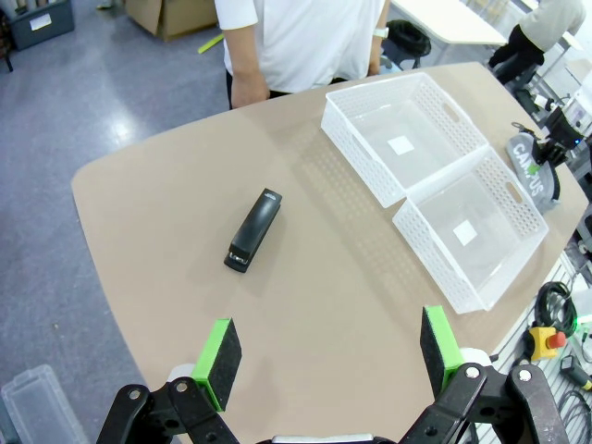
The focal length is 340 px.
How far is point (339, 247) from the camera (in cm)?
49.6
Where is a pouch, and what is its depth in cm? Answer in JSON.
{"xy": [527, 164], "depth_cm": 66.2}
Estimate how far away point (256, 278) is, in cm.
44.6
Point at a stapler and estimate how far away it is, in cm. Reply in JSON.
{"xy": [254, 230], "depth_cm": 42.0}
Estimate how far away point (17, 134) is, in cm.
137.5
